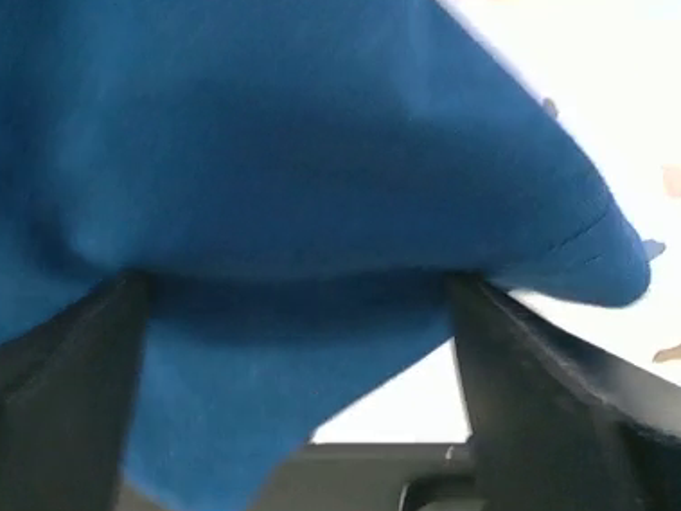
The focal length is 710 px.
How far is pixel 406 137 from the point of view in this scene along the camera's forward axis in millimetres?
116

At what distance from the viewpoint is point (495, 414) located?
0.119m

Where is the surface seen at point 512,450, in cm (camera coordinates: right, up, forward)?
(2.6, -2.9, 11.0)

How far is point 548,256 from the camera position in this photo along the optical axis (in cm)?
13.3

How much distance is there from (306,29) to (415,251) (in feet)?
0.151

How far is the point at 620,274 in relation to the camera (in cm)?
14.6

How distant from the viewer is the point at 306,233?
0.414ft

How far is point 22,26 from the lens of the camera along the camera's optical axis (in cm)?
10.1

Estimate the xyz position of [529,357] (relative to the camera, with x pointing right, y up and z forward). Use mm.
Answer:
(26, -14, 101)

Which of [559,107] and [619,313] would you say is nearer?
[559,107]

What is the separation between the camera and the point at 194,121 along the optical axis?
0.369 ft

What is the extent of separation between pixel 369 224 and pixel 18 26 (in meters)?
0.065

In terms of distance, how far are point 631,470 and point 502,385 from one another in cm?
4.3

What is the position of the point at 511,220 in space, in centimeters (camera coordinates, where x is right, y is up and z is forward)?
(3.0, 0.6, 12.6)

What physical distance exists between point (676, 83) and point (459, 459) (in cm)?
11.0

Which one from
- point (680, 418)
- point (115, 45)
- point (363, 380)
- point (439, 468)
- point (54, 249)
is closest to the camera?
point (680, 418)

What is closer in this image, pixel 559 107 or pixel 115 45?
pixel 115 45

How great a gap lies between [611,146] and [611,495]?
0.259 feet

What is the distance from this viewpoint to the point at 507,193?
0.405 ft

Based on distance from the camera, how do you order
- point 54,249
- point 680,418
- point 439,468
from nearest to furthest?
1. point 680,418
2. point 54,249
3. point 439,468

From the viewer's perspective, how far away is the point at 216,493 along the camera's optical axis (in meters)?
0.179

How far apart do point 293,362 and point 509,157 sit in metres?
0.062

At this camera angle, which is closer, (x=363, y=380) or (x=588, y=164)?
(x=588, y=164)
